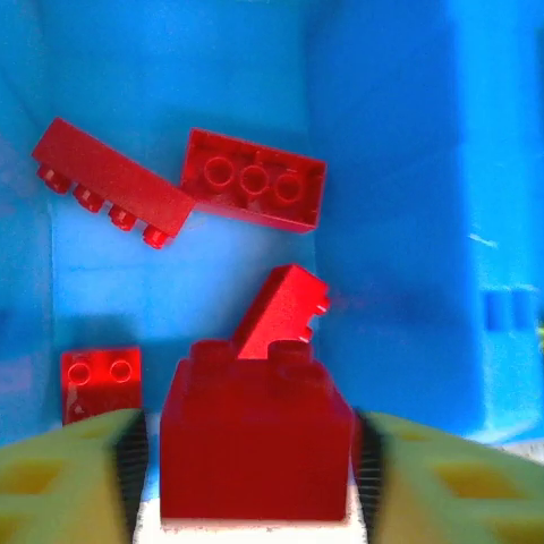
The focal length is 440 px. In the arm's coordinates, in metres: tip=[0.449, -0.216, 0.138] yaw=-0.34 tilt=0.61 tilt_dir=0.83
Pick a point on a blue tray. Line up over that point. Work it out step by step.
Blue tray: pixel (474, 237)
Where the gripper would land: (249, 433)
Offset right in the image ≈ 0.067 m
Offset up in the image ≈ 0.046 m
Image right, in the arm's axes = (cos(yaw), sin(yaw)) = (cos(-0.34), sin(-0.34)) = (0.943, -0.333)
Image up, in the arm's axes = (-sin(yaw), cos(yaw)) = (0.333, 0.943)
Move = offset right × image right + offset up × image up = 0.067 × (0.943, -0.333) + 0.046 × (0.333, 0.943) = (0.078, 0.021) m
New position = tip + move = (0.449, -0.216) + (0.078, 0.021) = (0.527, -0.195) m
Length of the move = √(0.078² + 0.021²) = 0.081 m
Lined up already (within 0.02 m)? 0.081 ≥ 0.02, so no
